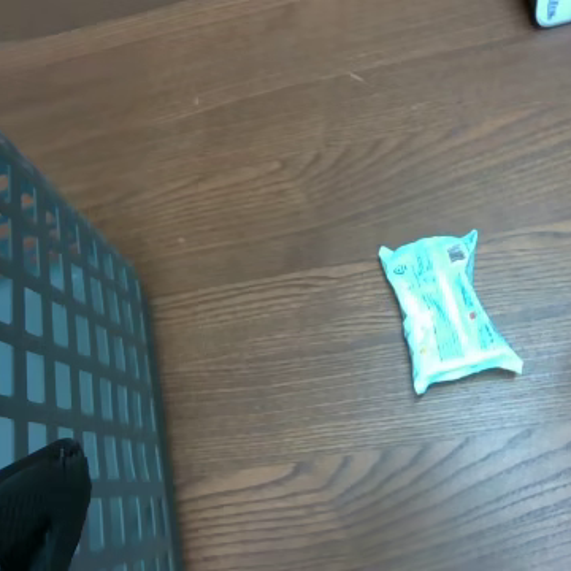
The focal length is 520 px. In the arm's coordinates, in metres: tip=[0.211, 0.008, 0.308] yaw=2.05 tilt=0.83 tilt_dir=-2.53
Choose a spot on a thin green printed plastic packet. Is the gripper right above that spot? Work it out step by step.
Thin green printed plastic packet: pixel (457, 346)
Going straight down, the gripper lands at: (408, 481)
Error right in the picture ≈ 0.041 m
Error up in the picture ≈ 0.096 m
Picture right, in the arm's axes = (cos(yaw), sin(yaw)) = (cos(2.05), sin(2.05)) = (-0.461, 0.887)
Picture up, in the arm's axes = (-sin(yaw), cos(yaw)) = (-0.887, -0.461)
Move = error right × picture right + error up × picture up = 0.041 × (-0.461, 0.887) + 0.096 × (-0.887, -0.461) = (-0.104, -0.008) m
Goal = tip + move = (0.211, 0.008) + (-0.104, -0.008) = (0.107, 0.000) m
Length of the move = √((-0.104)² + (-0.008)²) = 0.104 m
Lined up (within 0.02 m)? 0.104 ≥ 0.02, so no
